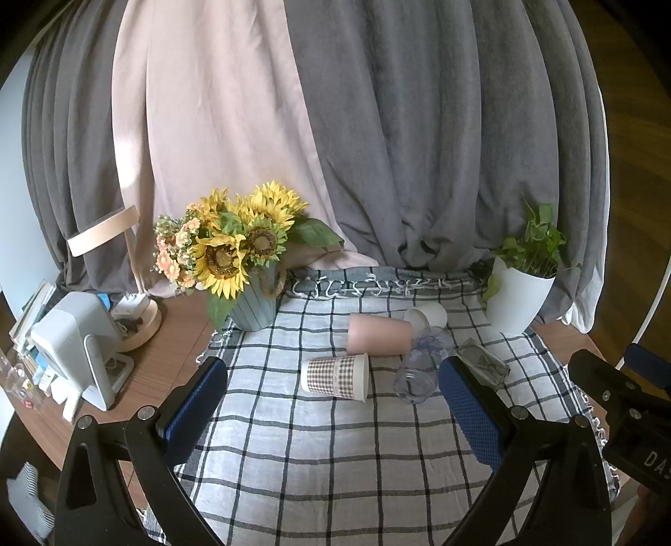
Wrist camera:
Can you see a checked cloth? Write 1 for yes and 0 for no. 1
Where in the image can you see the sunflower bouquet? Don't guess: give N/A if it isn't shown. (235, 243)
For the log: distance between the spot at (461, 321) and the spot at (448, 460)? 28.4 centimeters
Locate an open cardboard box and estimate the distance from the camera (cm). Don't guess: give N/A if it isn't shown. N/A
